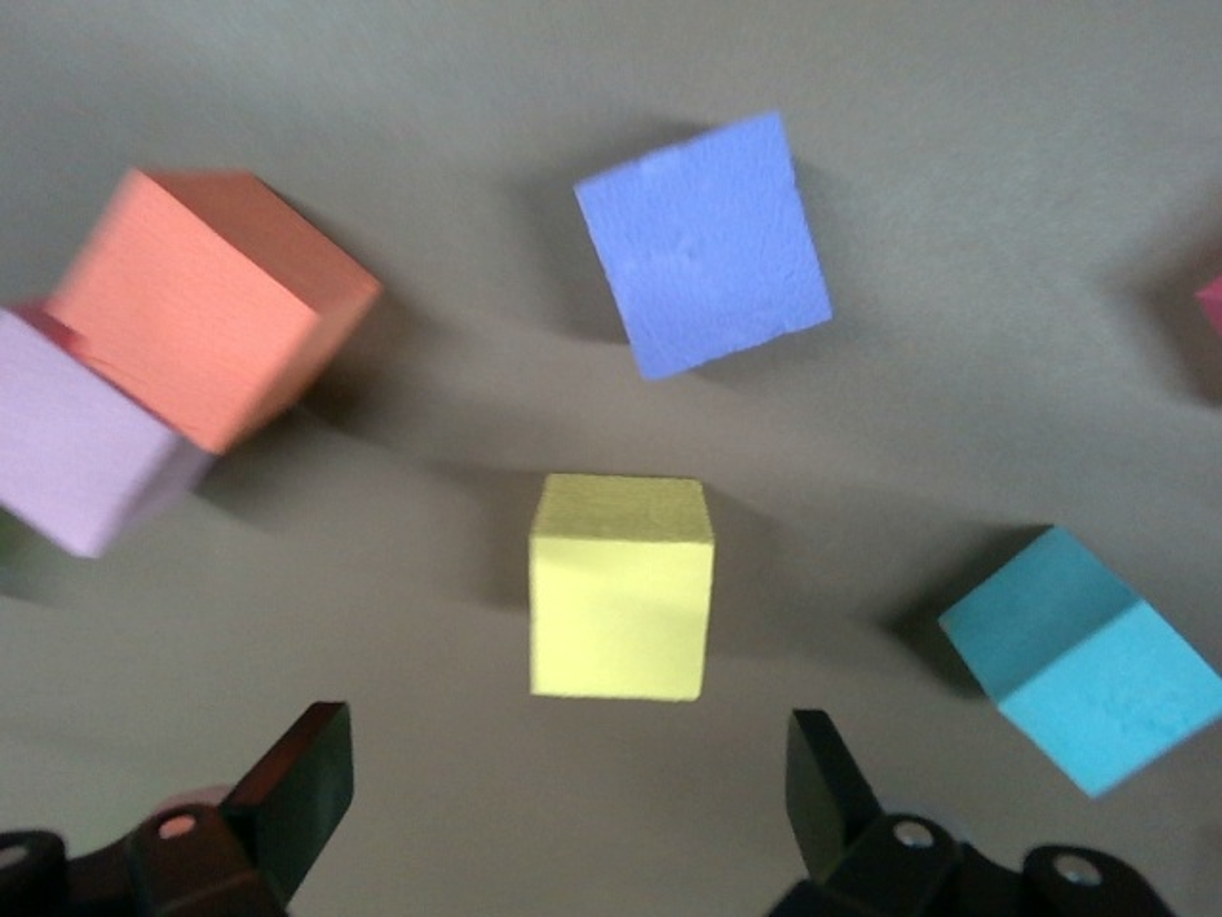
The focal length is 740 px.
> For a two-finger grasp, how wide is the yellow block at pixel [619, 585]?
59 millimetres
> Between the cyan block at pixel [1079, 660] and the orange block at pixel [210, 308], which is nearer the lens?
the orange block
